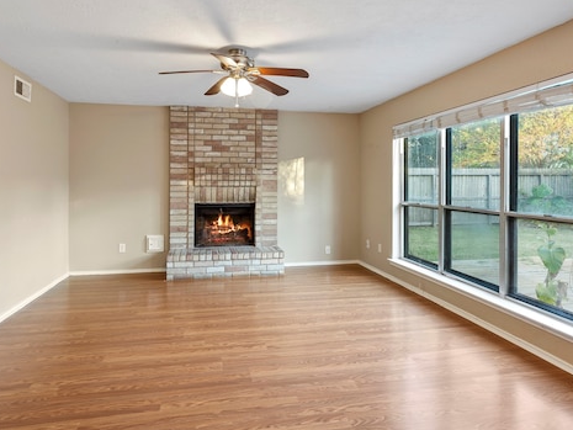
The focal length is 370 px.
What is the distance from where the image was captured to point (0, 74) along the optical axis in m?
3.27

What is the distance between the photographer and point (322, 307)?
12.6 ft

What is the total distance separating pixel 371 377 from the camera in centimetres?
245

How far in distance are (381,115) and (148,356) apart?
13.3ft

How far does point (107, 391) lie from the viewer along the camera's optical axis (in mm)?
2275

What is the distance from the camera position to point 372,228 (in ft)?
17.8

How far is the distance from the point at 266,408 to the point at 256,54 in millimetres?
2597

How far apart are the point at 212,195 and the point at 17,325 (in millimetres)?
2762

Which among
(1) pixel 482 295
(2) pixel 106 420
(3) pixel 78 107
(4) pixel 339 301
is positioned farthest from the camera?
(3) pixel 78 107

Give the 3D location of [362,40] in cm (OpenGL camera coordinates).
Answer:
(58, 133, -278)

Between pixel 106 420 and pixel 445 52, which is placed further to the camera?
pixel 445 52

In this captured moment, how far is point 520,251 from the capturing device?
308cm

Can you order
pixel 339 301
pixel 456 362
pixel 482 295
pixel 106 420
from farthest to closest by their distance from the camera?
pixel 339 301 → pixel 482 295 → pixel 456 362 → pixel 106 420

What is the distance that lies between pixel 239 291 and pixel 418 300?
201cm

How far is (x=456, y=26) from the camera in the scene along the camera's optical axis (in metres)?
2.52

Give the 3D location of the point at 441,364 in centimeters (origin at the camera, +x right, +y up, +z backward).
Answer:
(108, -104, -264)

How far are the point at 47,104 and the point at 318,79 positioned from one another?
3.14 meters

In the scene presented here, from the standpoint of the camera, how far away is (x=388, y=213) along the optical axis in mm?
4945

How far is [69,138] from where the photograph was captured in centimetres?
499

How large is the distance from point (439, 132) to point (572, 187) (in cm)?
158

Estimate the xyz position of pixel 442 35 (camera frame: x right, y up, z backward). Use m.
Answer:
(1.14, 1.31, -2.67)

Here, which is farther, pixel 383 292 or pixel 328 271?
pixel 328 271

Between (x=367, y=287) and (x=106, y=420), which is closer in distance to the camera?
(x=106, y=420)
